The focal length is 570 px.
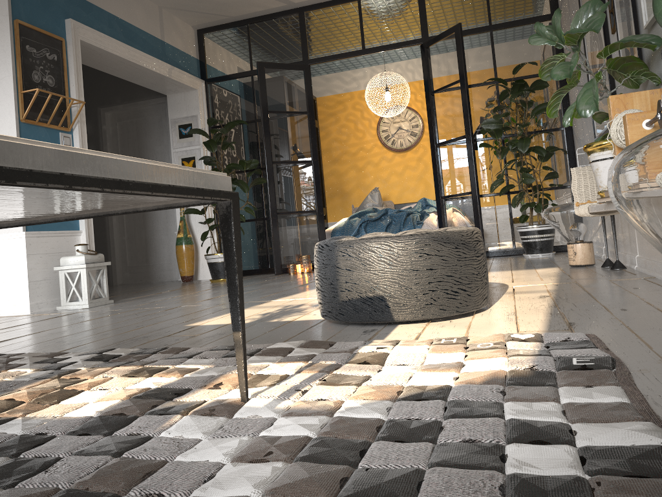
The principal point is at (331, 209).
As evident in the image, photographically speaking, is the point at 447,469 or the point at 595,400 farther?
the point at 595,400

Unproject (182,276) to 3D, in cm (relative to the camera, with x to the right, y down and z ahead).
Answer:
(-167, 75, 642)

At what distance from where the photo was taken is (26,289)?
4121mm

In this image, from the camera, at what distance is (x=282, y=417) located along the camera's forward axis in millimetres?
1080

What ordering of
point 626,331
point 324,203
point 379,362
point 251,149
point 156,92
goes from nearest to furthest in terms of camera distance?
point 379,362
point 626,331
point 251,149
point 156,92
point 324,203

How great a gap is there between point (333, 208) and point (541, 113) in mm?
4355

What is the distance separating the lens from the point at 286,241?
616cm

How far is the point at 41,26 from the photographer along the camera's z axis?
14.8 ft

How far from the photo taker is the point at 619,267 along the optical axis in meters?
3.42

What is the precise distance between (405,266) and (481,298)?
369 mm

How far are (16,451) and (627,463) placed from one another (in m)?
1.01

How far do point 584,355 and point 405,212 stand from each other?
5.37m

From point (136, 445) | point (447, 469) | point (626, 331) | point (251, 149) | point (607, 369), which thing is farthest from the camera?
point (251, 149)

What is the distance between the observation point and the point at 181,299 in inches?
167

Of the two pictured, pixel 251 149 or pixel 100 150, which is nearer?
pixel 251 149

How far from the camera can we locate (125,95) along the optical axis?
24.0 feet

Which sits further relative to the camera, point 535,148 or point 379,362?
point 535,148

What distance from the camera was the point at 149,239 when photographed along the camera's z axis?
288 inches

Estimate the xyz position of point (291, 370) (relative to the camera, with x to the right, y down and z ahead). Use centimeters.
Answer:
(-10, 41, 146)

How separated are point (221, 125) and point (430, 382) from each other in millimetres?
5347

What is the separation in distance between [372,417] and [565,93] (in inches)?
84.9

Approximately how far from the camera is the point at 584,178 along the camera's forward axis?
11.2 ft

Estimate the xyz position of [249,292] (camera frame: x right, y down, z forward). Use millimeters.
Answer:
(-610, 622, 4304)
